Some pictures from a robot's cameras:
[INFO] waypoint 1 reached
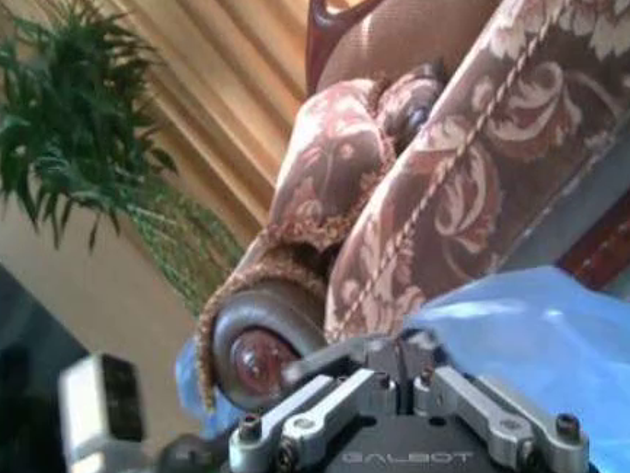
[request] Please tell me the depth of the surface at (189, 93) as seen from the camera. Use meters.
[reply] 2.75
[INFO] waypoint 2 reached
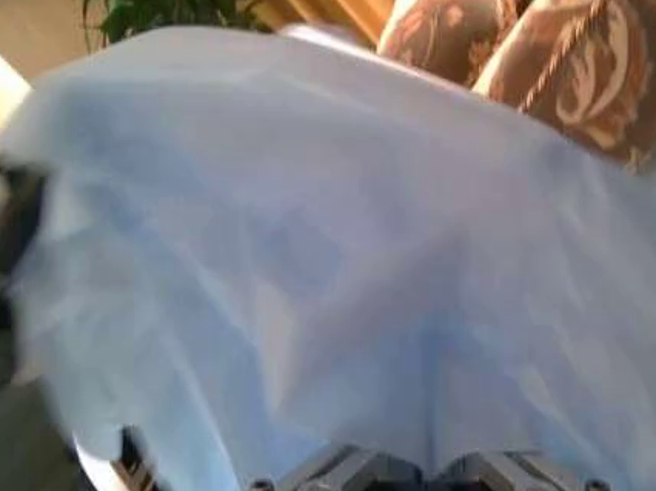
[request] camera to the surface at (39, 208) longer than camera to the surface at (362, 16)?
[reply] No
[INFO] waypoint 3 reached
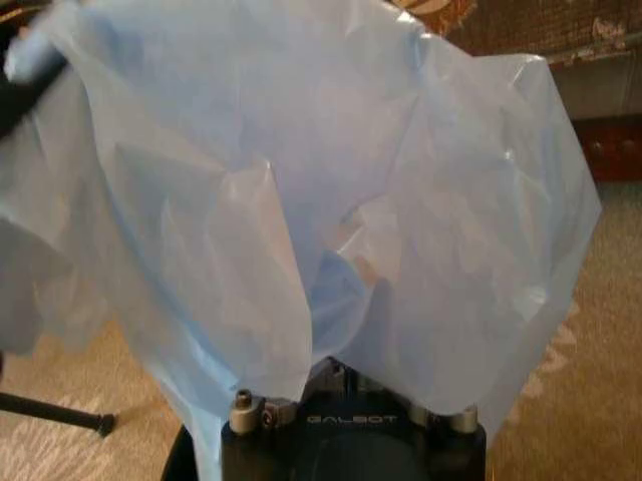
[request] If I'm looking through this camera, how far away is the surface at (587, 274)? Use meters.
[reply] 0.54
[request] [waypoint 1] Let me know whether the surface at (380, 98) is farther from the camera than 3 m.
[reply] No
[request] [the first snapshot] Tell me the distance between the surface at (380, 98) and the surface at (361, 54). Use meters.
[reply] 0.21
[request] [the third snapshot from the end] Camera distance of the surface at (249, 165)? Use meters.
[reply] 2.84
